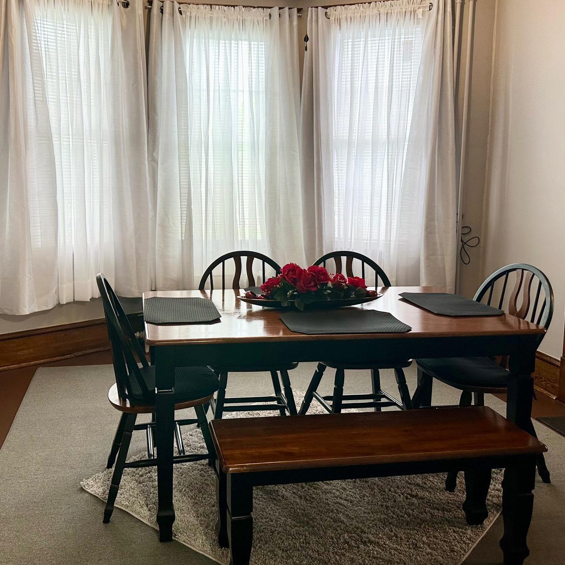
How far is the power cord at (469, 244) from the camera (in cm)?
444.0
